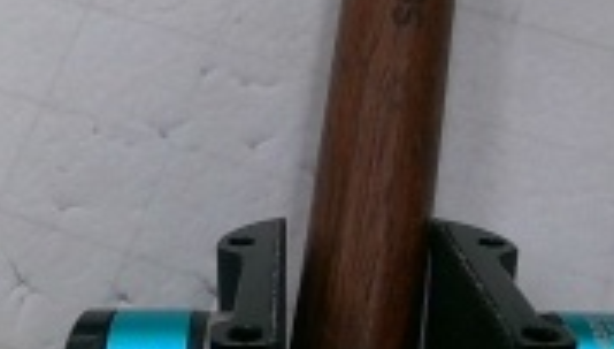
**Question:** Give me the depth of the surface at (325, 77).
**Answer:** 128mm

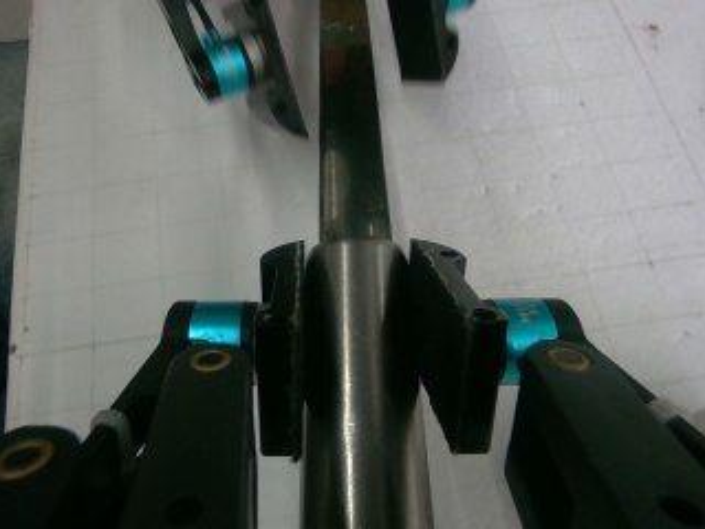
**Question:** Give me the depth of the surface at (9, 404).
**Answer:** 141mm

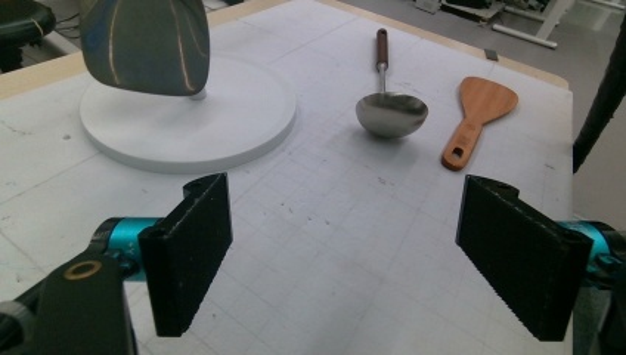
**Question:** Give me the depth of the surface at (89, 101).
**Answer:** 304mm

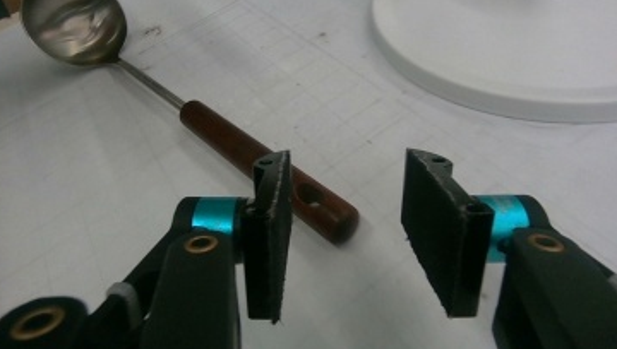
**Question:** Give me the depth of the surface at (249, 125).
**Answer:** 218mm

